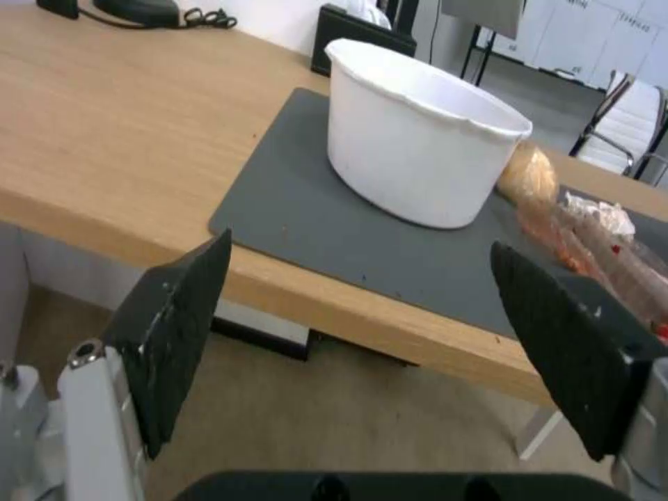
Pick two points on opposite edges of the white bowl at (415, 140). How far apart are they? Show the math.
True size ≈ 18.6 cm
Edges: (331, 98), (496, 181)
Size in the image = sqrt((496 - 331)^2 + (181 - 98)^2) = 185 px
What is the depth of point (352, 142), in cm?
34.7
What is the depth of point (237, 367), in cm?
113.7
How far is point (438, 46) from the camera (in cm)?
276.1
